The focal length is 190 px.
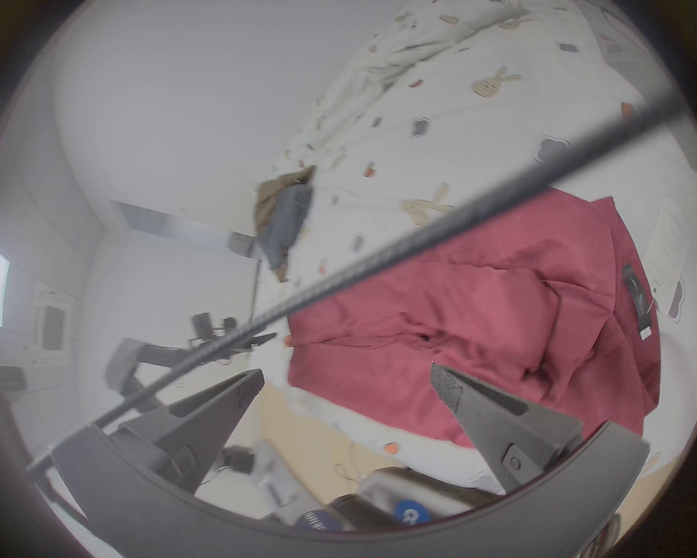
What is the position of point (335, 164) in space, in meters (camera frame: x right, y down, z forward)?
(-0.041, -0.368, 0.548)

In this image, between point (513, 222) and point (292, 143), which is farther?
point (292, 143)

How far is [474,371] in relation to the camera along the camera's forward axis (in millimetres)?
122

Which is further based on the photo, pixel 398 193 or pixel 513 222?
pixel 398 193

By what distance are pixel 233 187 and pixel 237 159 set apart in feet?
1.09

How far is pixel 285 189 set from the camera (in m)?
0.65

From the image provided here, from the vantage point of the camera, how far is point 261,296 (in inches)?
40.16

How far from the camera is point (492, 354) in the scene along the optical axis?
110 mm

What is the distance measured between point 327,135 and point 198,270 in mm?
2903

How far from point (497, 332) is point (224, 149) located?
169.9 cm

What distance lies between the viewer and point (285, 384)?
1.798 feet

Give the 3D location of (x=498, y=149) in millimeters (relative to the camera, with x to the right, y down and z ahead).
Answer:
(187, -161, 163)

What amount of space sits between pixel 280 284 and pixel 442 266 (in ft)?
2.29

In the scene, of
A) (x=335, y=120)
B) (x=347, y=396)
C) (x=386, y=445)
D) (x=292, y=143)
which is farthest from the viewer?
(x=292, y=143)

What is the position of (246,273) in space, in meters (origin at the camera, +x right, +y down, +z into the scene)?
(-1.696, -0.094, 2.909)

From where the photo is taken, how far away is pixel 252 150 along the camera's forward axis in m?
1.09

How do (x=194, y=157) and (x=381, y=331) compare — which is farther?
(x=194, y=157)

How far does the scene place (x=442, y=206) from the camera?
0.740 feet

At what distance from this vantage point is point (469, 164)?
196 mm

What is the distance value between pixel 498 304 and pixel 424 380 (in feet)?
0.43

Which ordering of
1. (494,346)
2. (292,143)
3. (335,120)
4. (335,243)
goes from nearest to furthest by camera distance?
(494,346), (335,243), (335,120), (292,143)

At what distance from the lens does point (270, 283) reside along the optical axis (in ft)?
3.00

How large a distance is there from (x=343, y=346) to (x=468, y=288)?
9.54 inches
